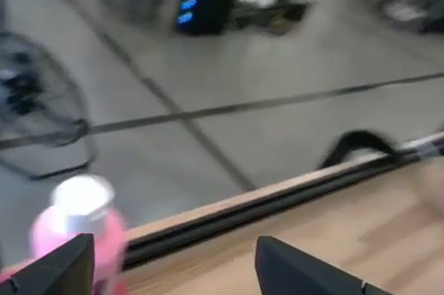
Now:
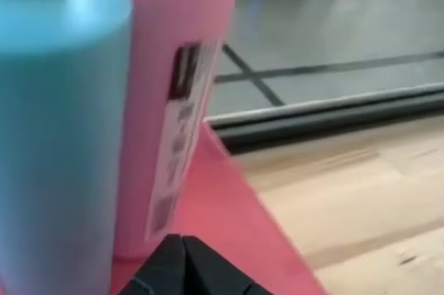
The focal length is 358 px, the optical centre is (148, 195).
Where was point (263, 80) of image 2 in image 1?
[192, 120]
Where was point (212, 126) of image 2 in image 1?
[129, 245]
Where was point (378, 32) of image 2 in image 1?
[288, 72]
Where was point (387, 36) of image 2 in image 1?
[295, 76]
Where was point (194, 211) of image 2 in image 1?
out of view
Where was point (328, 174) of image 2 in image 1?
[213, 270]
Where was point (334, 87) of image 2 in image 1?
[254, 124]
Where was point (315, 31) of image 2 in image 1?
[235, 72]
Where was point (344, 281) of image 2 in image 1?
out of view
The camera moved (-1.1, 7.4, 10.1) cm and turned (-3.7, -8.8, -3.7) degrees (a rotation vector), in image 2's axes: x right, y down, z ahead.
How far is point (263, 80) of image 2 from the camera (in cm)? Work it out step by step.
Same point in image 1: (192, 120)
Lens distortion: small
With the camera's turn undone = (192, 120) rotated by (3.7, 8.8, 3.7) degrees = (256, 98)
Shift in y = 98 - 80 = 18 px
Pixels from centre = 98 - 195 = -97 px
Depth = (focal length × move down - pixels from centre × move ahead) / shift = (358 × 7.4 - (-97) × 10.1) / 18 = (2649.2 - (-979.7)) / 18 = 3628.9 / 18 = 201.6 cm
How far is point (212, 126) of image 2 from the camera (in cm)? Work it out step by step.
Same point in image 1: (129, 245)
Lens distortion: small
With the camera's turn undone = (129, 245) rotated by (3.7, 8.8, 3.7) degrees = (182, 222)
Shift in y = 222 - 126 = 96 px
Pixels from centre = 222 - 195 = 27 px
Depth = (focal length × move down - pixels from centre × move ahead) / shift = (358 × 7.4 - 27 × 10.1) / 96 = (2649.2 - 272.7) / 96 = 2376.5 / 96 = 24.8 cm
